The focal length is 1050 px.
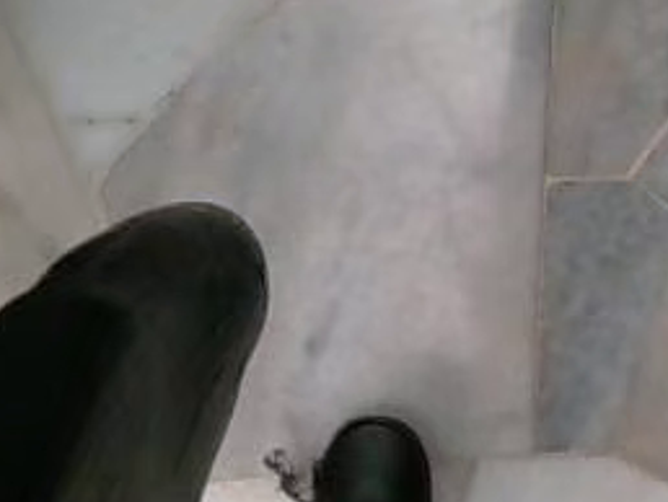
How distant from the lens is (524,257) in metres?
0.63

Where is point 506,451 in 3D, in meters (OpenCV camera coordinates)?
(0.106, 0.123, 0.634)

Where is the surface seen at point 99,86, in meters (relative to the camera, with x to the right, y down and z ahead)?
(-0.142, -0.101, 0.669)

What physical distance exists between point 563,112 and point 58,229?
31.9cm

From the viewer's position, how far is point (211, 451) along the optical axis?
9.1 cm

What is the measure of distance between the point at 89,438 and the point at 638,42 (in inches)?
23.57

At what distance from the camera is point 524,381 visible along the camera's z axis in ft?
2.07

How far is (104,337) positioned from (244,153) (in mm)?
585

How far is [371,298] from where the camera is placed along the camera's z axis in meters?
0.65

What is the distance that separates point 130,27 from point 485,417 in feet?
1.06

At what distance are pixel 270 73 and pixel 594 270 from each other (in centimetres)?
23.1

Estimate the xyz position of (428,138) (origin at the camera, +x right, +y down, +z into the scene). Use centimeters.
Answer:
(5.8, -6.8, 63.8)

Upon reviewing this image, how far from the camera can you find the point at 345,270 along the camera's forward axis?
0.65 m

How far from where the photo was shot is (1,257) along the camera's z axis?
68.2 cm

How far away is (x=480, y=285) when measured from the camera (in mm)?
635

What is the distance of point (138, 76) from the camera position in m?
0.67

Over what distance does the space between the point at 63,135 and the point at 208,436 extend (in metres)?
0.61

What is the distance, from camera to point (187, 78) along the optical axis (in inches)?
26.00
